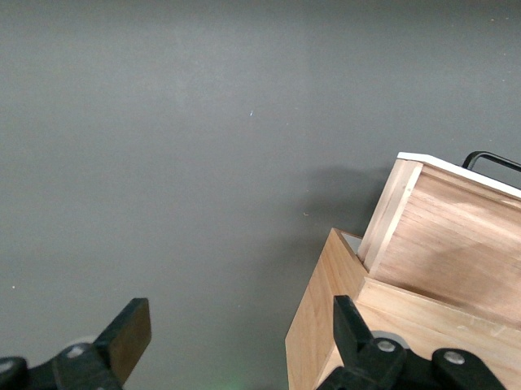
The black bar handle is on the left or the right of the end effector?
right

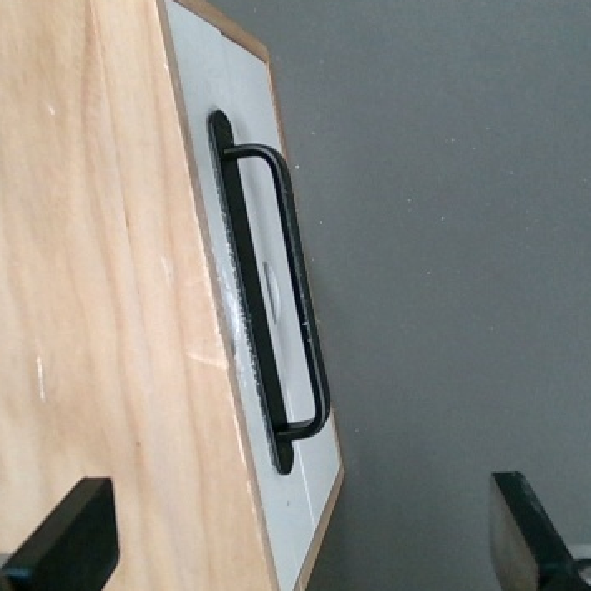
The drawer seen at (43, 309) is on the left or the right of the end effector?
left

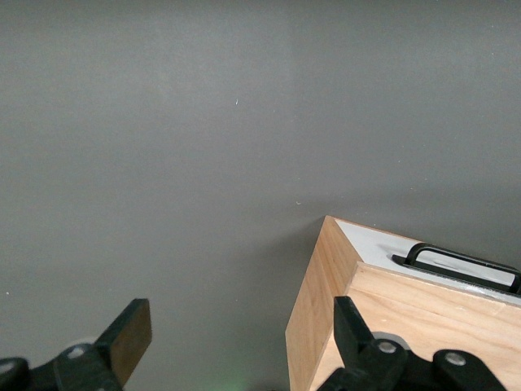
The black bar handle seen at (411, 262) is on the left or the right of the end effector?
right

